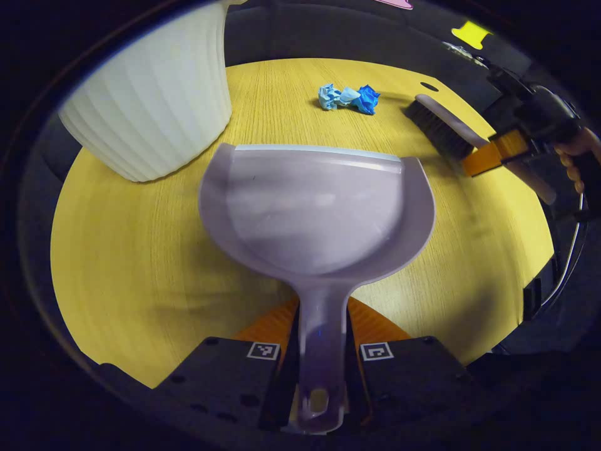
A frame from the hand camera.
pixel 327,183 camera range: 7.5 in
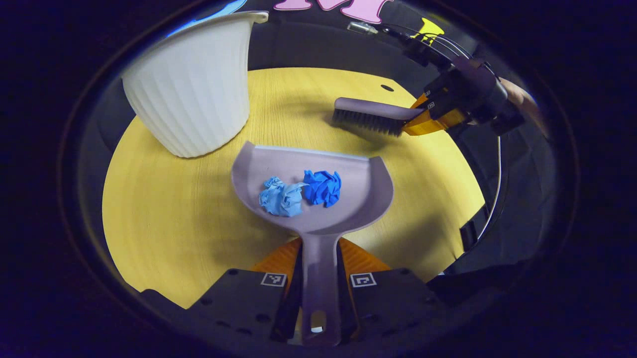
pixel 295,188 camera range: 7.2 in
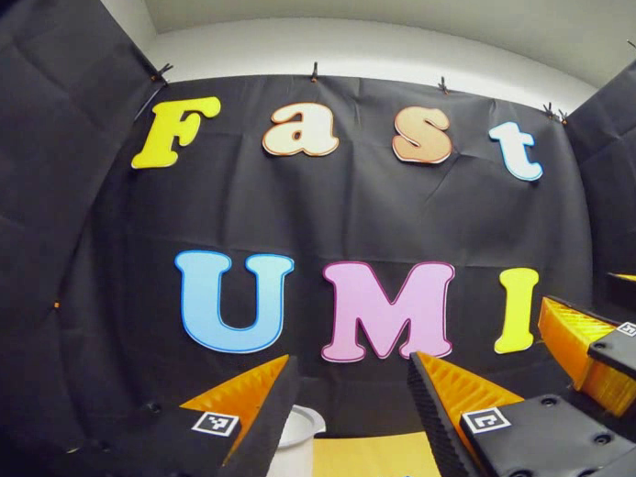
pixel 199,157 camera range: 29.3 in
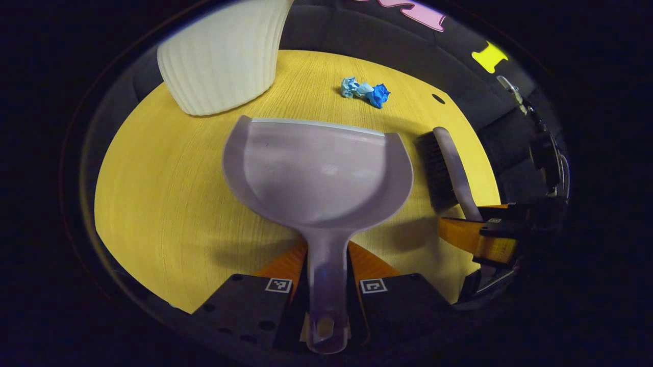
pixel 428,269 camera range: 6.6 in
